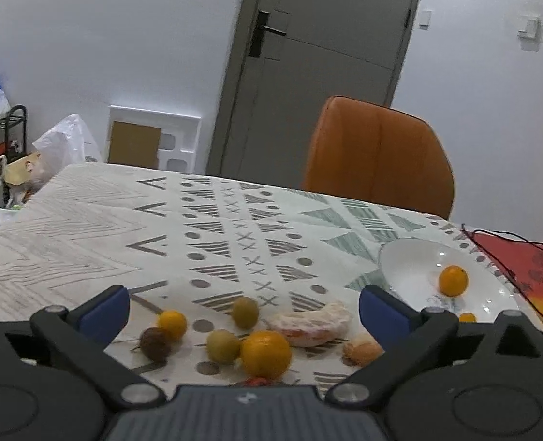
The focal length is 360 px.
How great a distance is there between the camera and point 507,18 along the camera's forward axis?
3.203 feet

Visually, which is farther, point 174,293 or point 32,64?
point 32,64

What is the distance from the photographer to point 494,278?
0.423 metres

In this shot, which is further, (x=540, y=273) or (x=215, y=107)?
(x=215, y=107)

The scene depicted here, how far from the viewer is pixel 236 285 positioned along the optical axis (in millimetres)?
346

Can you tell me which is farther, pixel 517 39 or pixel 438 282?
pixel 517 39

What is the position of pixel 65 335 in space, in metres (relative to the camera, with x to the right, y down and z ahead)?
(-0.050, 0.029, 0.074)

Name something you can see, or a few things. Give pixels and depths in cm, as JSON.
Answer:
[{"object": "small orange fruit", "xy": [172, 323], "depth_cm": 26.5}, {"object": "counter", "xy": [173, 229], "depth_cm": 41.1}]

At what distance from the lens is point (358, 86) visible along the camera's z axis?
1.749 metres

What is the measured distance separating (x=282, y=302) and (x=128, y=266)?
15.3cm

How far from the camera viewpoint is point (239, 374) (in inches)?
10.18

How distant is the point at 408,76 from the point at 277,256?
164.3 centimetres

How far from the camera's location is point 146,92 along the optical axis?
1.585m

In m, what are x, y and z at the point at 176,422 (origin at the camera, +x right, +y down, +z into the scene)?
(-0.015, 0.034, 0.052)

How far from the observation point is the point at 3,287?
0.248 metres

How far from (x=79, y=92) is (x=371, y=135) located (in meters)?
1.412

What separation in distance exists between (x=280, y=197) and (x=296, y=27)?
4.378 feet

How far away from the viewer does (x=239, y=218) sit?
1.569 feet
